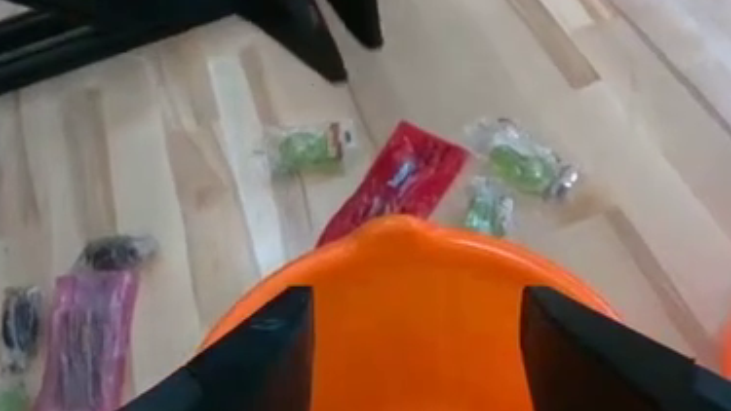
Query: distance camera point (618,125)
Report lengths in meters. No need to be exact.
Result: 0.42m
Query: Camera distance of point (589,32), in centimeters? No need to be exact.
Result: 47cm
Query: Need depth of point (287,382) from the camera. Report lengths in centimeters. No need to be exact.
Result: 8cm
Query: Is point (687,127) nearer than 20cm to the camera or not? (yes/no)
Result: no
